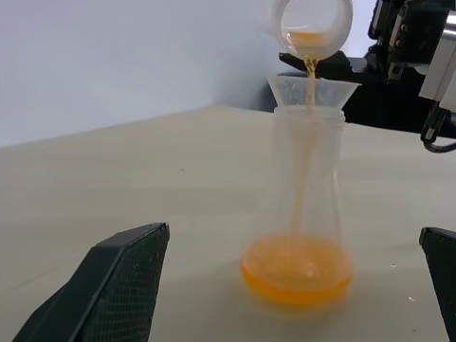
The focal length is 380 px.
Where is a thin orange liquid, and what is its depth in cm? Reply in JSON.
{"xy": [297, 276], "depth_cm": 26.9}
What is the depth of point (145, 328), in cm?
8.3
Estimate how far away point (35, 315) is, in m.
0.06
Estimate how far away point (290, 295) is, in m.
0.26
